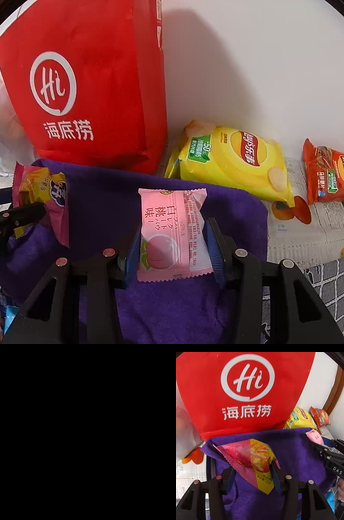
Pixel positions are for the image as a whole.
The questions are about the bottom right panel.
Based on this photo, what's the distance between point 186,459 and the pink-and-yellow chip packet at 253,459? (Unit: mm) approximately 198 mm
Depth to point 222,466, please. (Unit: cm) approximately 14.5 cm
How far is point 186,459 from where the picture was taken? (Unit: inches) approximately 5.4 in
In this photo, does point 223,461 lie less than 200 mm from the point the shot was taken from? yep
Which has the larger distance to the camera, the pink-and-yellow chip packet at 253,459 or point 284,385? point 284,385
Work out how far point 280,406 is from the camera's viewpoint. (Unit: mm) approximately 155 mm
